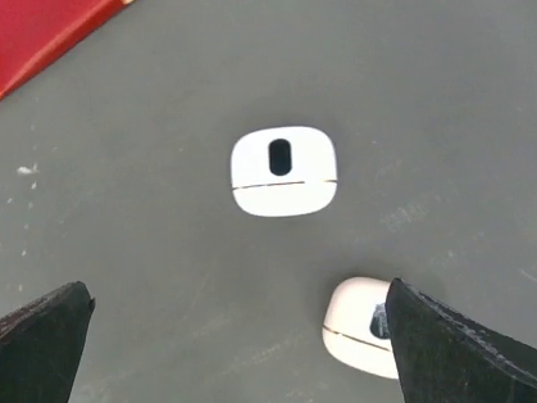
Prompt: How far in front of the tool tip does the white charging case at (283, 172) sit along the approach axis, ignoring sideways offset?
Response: about 9.8 centimeters

